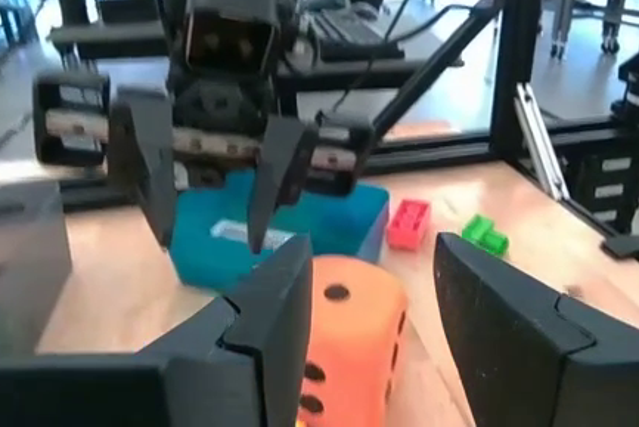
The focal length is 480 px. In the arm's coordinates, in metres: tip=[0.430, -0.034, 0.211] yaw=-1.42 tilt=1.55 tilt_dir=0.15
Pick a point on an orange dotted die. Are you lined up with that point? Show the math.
Orange dotted die: pixel (350, 330)
Where the gripper would land if lowered vertically: below the image
Gap right in the image ≈ -0.003 m
Gap up in the image ≈ 0.121 m
Image right, in the arm's axes = (cos(yaw), sin(yaw)) = (cos(-1.42), sin(-1.42)) = (0.150, -0.989)
Image up, in the arm's axes = (-sin(yaw), cos(yaw)) = (0.989, 0.150)
Move = gap right × image right + gap up × image up = -0.003 × (0.150, -0.989) + 0.121 × (0.989, 0.150) = (0.119, 0.021) m
Target = tip + move = (0.430, -0.034) + (0.119, 0.021) = (0.549, -0.013) m
Length of the move = √(0.119² + 0.021²) = 0.121 m
Lined up (within 0.02 m)? 0.121 ≥ 0.02, so no
